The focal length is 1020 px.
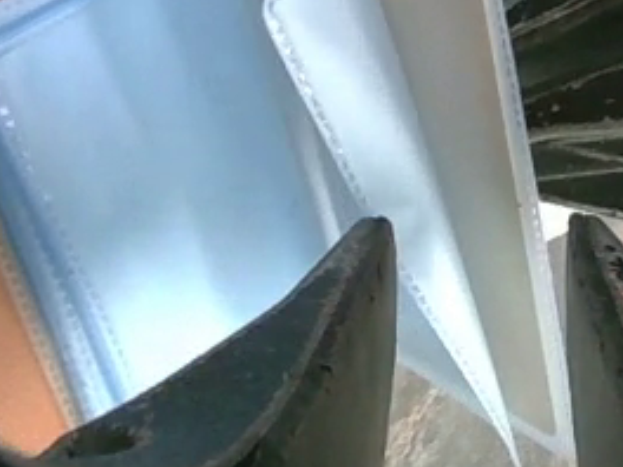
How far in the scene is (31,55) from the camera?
0.141 meters

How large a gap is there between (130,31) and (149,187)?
0.076 feet

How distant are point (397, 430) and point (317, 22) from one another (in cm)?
13.4

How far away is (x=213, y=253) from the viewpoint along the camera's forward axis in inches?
6.75

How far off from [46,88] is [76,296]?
0.029m

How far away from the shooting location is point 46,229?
14.6cm

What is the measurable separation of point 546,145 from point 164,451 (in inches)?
4.50

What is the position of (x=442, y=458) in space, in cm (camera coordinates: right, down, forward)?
(3.4, 5.7, 26.6)

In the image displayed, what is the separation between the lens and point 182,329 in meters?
0.167

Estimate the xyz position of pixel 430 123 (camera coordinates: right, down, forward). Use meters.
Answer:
(0.018, -0.016, 0.151)

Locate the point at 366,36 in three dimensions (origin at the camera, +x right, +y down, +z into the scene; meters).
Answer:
(0.008, -0.028, 0.145)

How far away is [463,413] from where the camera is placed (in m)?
0.275

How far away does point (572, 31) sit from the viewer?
0.171 meters

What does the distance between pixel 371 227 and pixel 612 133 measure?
51 mm

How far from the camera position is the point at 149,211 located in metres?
0.159

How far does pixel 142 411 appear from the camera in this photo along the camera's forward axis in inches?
3.41

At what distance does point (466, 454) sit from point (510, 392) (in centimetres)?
11.1

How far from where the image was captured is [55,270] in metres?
0.148
